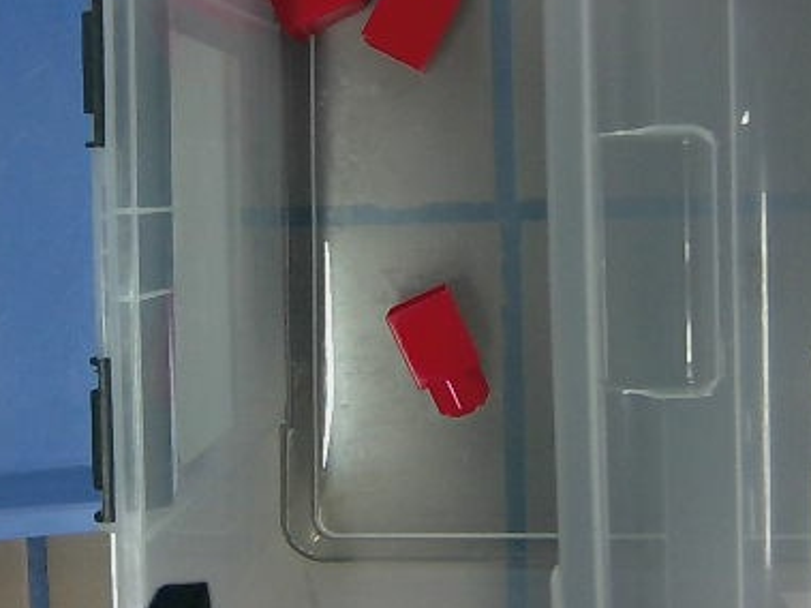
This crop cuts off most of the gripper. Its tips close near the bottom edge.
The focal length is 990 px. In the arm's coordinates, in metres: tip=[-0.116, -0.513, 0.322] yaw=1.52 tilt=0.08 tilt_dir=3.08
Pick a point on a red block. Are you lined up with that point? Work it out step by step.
Red block: pixel (429, 326)
Where the gripper would land: (464, 354)
Error right in the image ≈ -0.016 m
Error up in the image ≈ 0.012 m
Image right, in the arm's axes = (cos(yaw), sin(yaw)) = (cos(1.52), sin(1.52)) = (0.051, 0.999)
Image up, in the arm's axes = (-sin(yaw), cos(yaw)) = (-0.999, 0.051)
Move = error right × image right + error up × image up = -0.016 × (0.051, 0.999) + 0.012 × (-0.999, 0.051) = (-0.013, -0.015) m
New position = tip + move = (-0.116, -0.513) + (-0.013, -0.015) = (-0.129, -0.528) m
Distance to move = √((-0.013)² + (-0.015)²) = 0.01985 m
Lined up (within 0.02 m)? 0.01985 < 0.02, so yes
